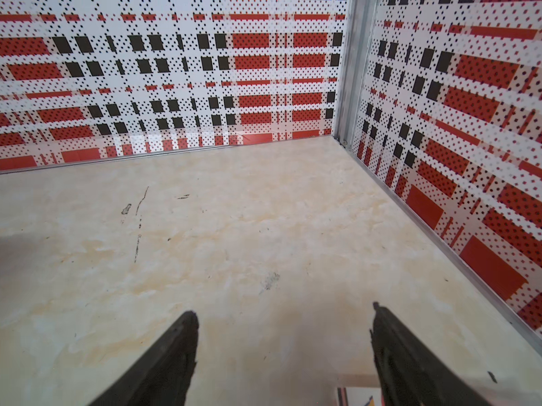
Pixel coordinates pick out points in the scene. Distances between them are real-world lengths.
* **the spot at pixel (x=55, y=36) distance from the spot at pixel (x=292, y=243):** 484 mm
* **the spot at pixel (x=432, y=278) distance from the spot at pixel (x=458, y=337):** 56 mm
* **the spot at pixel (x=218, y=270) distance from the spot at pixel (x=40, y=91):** 451 mm
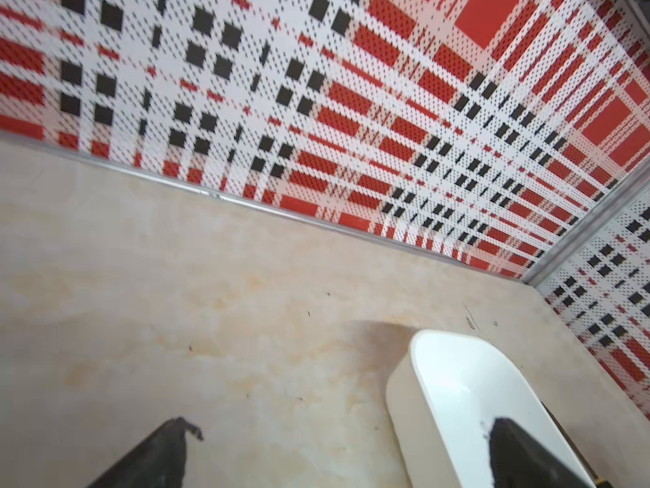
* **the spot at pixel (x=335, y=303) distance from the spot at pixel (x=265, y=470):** 203 mm
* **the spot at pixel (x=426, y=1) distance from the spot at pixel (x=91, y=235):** 446 mm
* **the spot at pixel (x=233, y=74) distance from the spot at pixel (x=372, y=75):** 179 mm
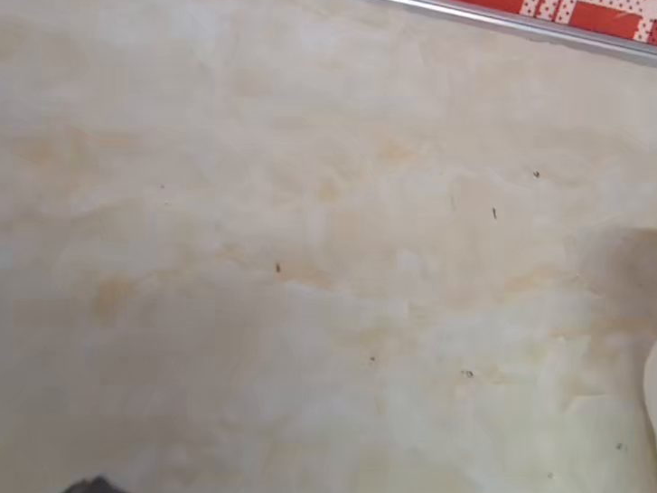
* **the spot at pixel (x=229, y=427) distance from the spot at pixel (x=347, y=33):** 261 mm
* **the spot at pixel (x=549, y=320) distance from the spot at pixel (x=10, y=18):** 333 mm
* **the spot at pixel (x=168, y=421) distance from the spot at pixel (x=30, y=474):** 47 mm
